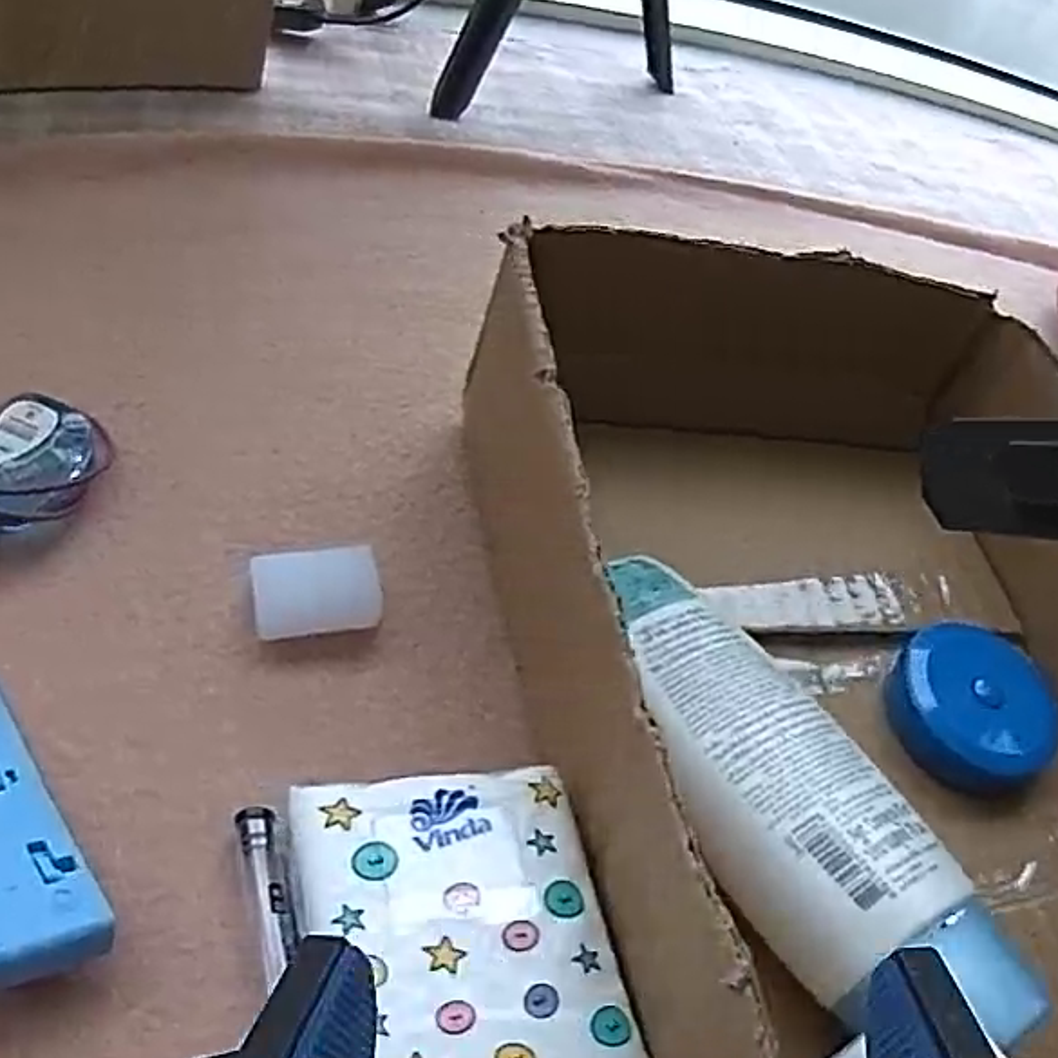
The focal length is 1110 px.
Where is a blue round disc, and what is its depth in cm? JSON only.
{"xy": [972, 709], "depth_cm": 27.8}
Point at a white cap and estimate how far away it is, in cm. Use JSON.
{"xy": [311, 592], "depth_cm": 24.3}
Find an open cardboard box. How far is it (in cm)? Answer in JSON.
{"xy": [516, 445], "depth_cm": 25.1}
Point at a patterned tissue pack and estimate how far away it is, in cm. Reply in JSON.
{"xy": [478, 973], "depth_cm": 18.4}
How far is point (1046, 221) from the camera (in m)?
0.58
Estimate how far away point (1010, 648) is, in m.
0.30
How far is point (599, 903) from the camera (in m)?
0.21
